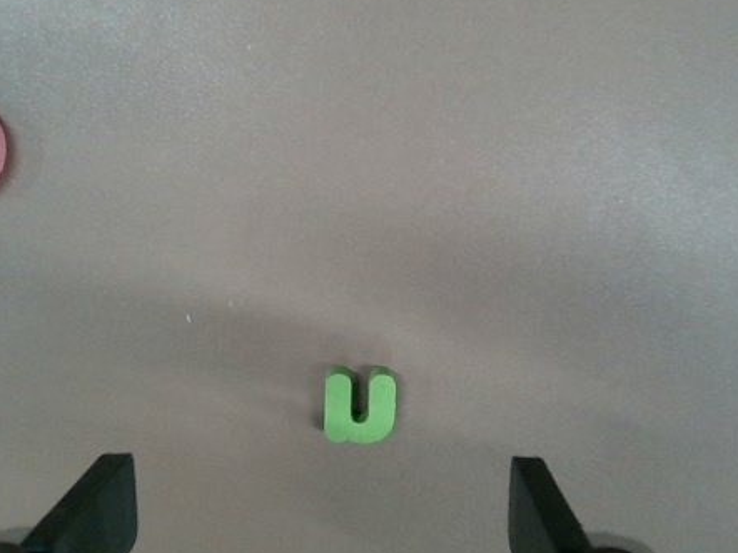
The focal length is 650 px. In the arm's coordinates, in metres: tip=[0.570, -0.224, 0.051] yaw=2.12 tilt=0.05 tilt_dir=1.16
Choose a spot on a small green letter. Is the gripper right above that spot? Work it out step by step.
Small green letter: pixel (344, 425)
Where the gripper would land: (326, 417)
Offset right in the image ≈ 0.005 m
Offset up in the image ≈ -0.003 m
Image right, in the arm's axes = (cos(yaw), sin(yaw)) = (cos(2.12), sin(2.12)) = (-0.522, 0.853)
Image up, in the arm's axes = (-sin(yaw), cos(yaw)) = (-0.853, -0.522)
Move = offset right × image right + offset up × image up = 0.005 × (-0.522, 0.853) + (-0.003) × (-0.853, -0.522) = (0.000, 0.006) m
Goal = tip + move = (0.570, -0.224) + (0.000, 0.006) = (0.570, -0.218) m
Length of the move = √(0.000² + 0.006²) = 0.006 m
Lined up (within 0.02 m)? 0.006 < 0.02, so yes
